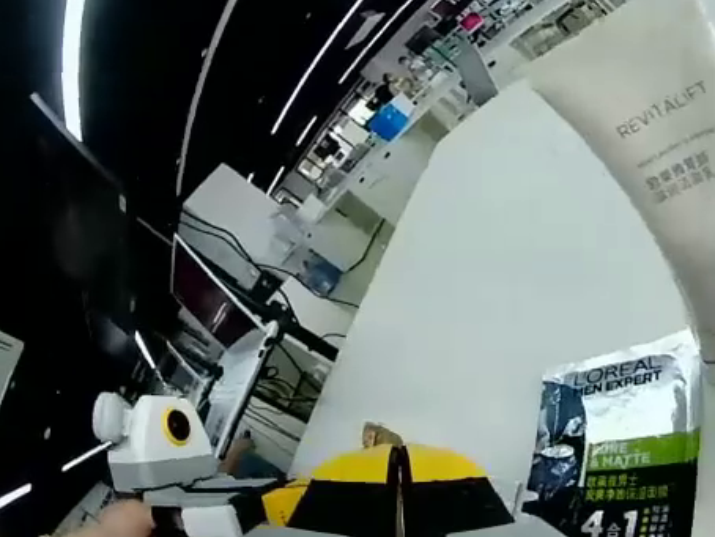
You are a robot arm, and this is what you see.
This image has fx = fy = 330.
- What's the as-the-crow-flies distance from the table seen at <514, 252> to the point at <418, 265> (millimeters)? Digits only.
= 223
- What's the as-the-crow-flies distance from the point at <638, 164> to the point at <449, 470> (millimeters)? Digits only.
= 101
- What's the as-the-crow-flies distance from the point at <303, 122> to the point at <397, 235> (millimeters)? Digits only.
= 5428
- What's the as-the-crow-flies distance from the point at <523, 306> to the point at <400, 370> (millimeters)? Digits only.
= 176
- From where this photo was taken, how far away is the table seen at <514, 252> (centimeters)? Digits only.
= 34.1
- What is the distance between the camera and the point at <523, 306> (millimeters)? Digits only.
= 278
